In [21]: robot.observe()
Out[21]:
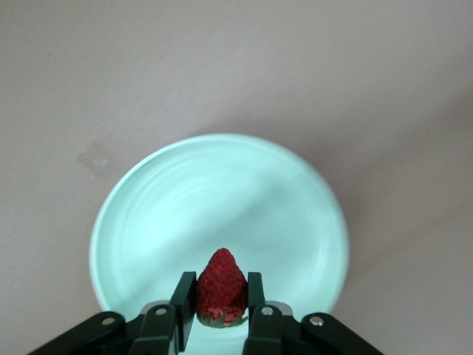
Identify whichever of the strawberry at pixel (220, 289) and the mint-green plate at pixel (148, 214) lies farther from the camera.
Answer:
The mint-green plate
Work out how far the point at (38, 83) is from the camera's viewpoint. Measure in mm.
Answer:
216 mm
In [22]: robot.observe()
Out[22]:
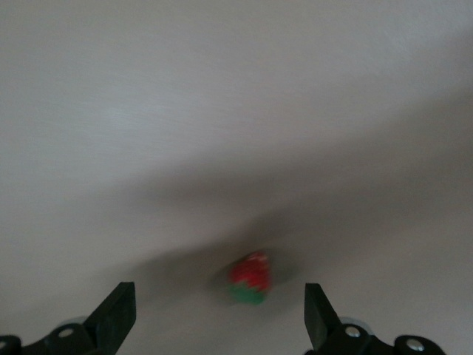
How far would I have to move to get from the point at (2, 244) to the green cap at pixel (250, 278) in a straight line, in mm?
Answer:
168 mm
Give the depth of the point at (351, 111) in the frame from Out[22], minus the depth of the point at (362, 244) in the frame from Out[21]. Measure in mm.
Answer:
-36 mm
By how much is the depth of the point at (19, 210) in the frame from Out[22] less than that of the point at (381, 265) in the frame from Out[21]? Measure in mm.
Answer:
72 mm
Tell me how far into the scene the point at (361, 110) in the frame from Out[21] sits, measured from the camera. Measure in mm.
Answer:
237 mm
